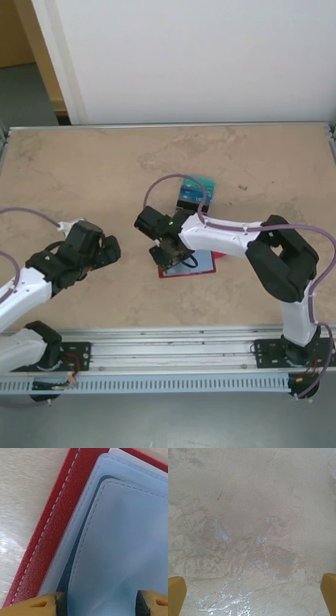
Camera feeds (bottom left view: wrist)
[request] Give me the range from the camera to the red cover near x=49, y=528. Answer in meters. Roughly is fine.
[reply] 0.10 meters
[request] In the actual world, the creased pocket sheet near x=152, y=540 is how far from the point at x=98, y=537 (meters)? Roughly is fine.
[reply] 0.02 meters
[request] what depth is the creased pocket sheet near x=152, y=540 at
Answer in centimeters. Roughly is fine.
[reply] 9 centimeters
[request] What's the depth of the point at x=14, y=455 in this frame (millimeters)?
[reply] 94 millimeters
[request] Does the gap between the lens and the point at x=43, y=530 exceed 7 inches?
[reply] no
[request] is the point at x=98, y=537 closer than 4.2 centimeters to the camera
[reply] no
